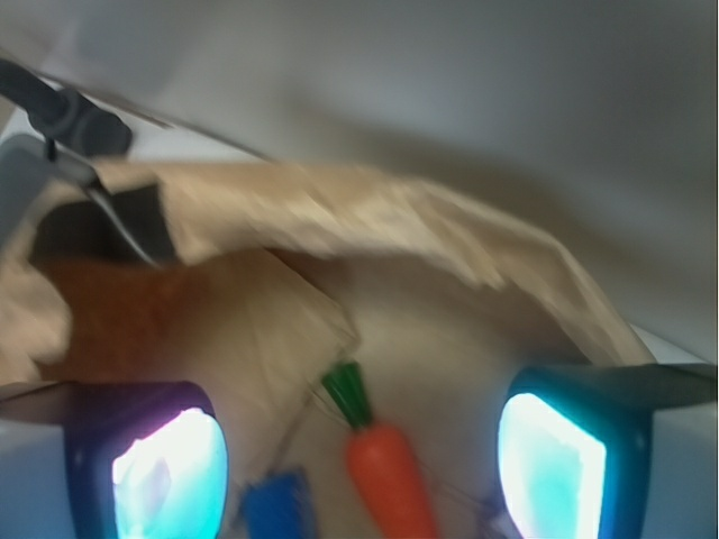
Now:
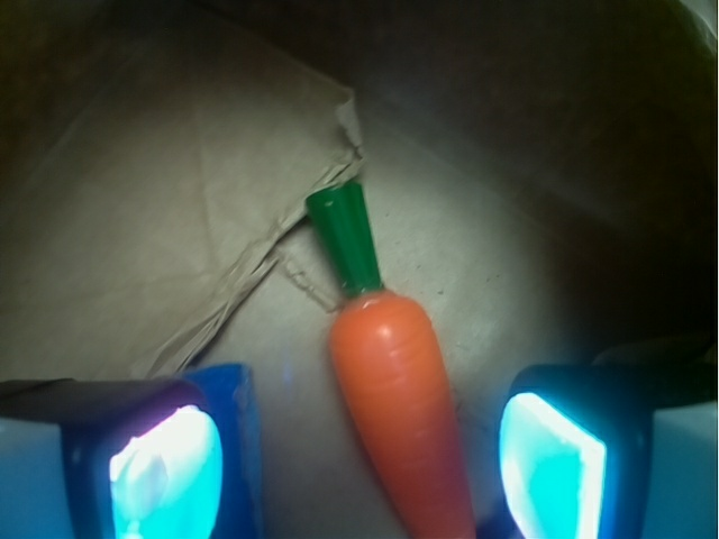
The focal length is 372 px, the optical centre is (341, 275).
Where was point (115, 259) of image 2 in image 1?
[216, 407]
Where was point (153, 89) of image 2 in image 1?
[221, 294]
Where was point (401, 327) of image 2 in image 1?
[382, 451]
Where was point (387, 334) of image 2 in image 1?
[374, 456]
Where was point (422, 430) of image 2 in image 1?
[403, 508]
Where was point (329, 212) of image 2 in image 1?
[335, 383]
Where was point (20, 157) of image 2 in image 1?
[147, 347]
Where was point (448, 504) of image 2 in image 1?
out of view
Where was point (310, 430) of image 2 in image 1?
[343, 504]
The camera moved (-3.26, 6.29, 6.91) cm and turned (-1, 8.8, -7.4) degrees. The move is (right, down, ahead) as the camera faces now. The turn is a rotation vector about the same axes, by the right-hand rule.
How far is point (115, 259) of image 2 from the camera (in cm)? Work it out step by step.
Match in image 1: (216, 407)
Lens distortion: too large to triangulate
Estimated depth ≈ 11.9 cm
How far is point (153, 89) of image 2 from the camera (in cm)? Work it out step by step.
Match in image 1: (221, 294)
Lens distortion: too large to triangulate
Estimated depth ≈ 12.8 cm
